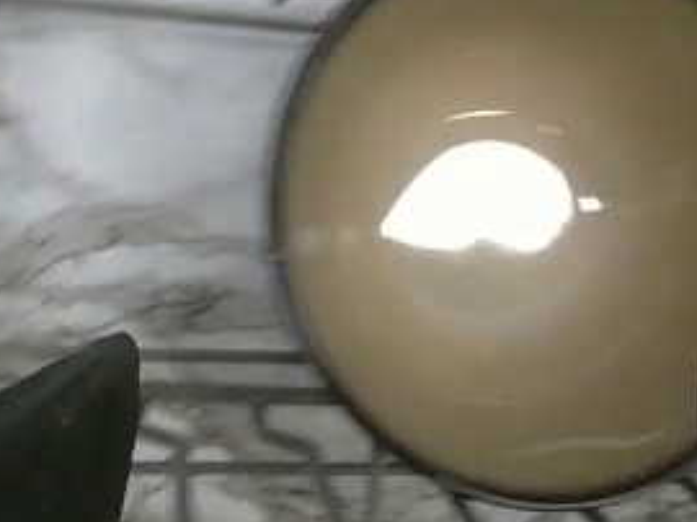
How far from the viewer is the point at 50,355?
0.976ft

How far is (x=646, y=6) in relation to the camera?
8.65 inches

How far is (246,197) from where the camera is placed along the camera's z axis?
306mm

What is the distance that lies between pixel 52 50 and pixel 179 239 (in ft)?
0.212

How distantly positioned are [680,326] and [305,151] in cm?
9.6

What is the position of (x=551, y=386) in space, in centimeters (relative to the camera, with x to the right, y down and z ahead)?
(4.6, 2.8, 22.6)

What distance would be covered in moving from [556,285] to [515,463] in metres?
0.049

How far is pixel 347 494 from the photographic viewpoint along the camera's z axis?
30.7cm

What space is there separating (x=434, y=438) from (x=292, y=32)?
150mm

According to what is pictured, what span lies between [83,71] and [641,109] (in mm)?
161

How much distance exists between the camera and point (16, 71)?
298 mm

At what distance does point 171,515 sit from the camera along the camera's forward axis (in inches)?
11.84

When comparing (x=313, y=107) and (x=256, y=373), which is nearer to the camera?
(x=313, y=107)

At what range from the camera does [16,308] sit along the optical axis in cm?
29.7

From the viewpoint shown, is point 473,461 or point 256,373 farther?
point 256,373

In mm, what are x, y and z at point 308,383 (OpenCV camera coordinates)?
(-11, 36, 306)

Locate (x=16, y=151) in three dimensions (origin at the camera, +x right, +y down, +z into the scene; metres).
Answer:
(-0.093, -0.031, 0.297)

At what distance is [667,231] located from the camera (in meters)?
0.235

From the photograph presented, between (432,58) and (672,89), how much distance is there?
57 millimetres

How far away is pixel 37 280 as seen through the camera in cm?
29.7
